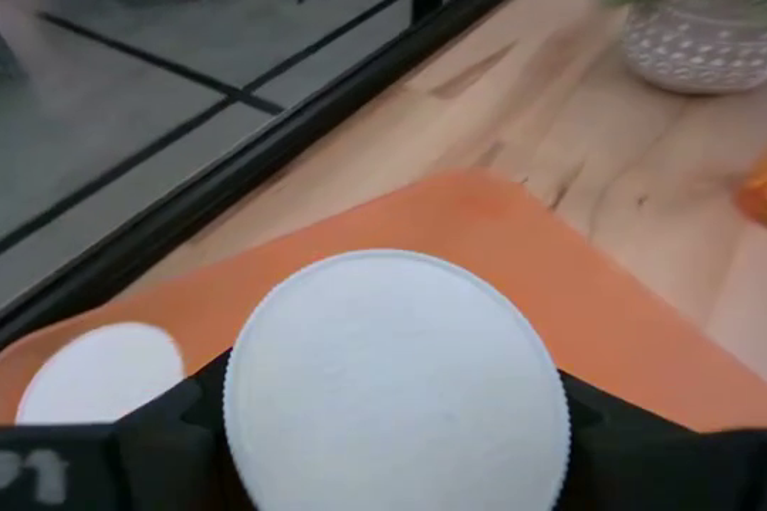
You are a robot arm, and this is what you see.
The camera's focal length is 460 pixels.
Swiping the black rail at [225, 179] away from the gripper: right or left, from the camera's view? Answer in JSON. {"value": "left"}
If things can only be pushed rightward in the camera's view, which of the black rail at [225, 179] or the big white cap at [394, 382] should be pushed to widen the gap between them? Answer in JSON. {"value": "the big white cap"}
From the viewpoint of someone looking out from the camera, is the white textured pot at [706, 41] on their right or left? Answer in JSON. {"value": "right"}
